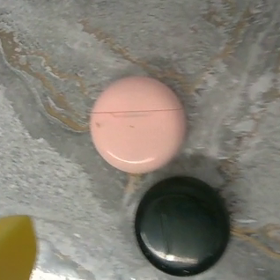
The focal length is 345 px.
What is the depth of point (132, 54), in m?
0.191
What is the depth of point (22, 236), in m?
0.084
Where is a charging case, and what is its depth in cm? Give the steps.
Location: (181, 227)
Edge pixels: (182, 176), (182, 276)
Size in the image = 276 - 176 = 100 px
True size: about 4.8 cm
Distance = focal length * true size / size in the image = 345 * 4.8 / 100 = 16.6 cm
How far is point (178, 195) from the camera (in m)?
0.169
